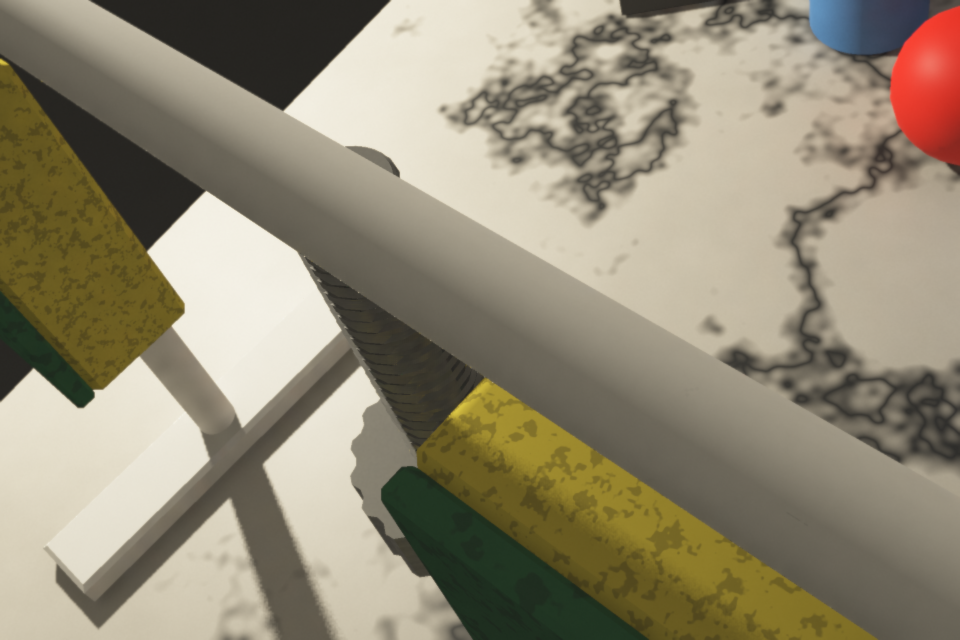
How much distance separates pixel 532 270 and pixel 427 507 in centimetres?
3.5

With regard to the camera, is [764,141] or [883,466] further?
[764,141]

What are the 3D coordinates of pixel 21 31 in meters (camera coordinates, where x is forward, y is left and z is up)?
(0.188, 0.074, 0.047)

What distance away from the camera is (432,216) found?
0.466ft

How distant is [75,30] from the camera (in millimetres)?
182

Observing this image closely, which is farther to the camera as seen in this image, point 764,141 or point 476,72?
point 476,72

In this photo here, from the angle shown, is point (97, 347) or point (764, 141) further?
point (764, 141)

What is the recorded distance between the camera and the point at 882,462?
11.1cm

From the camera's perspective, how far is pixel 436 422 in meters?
0.216

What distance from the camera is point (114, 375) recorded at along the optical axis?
0.311 meters

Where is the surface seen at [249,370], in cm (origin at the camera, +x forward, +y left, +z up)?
(47.1, 9.3, -2.0)

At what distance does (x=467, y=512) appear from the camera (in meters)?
0.146

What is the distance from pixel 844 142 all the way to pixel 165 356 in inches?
11.27

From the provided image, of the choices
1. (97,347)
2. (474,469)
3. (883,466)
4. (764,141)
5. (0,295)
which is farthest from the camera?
(764,141)

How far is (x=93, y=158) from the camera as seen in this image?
1625 millimetres

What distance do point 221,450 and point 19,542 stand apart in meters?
0.092

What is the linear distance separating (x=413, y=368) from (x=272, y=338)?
287 mm

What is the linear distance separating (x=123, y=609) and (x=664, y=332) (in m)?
0.359

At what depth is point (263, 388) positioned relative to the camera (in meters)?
0.464

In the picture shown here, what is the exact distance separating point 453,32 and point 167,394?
231mm

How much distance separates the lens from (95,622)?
43.3 cm

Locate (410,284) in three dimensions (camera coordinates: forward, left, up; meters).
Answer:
(0.139, 0.008, 0.004)

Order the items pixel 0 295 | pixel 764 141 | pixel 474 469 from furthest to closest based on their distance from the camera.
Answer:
1. pixel 764 141
2. pixel 0 295
3. pixel 474 469
